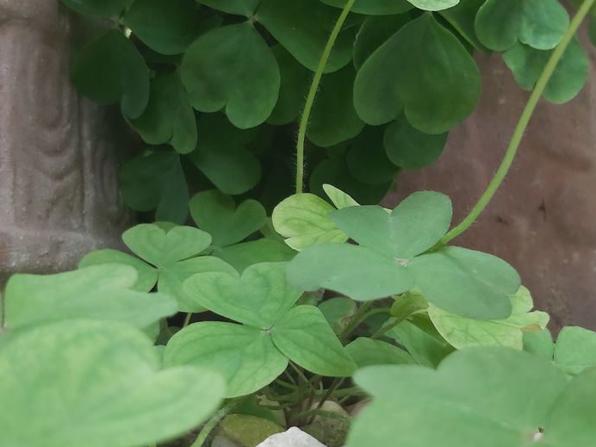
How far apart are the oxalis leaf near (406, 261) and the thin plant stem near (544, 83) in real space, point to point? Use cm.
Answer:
5.1 cm.
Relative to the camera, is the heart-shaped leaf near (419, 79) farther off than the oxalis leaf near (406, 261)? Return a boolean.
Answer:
True
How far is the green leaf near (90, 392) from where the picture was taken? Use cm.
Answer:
13.6 cm.
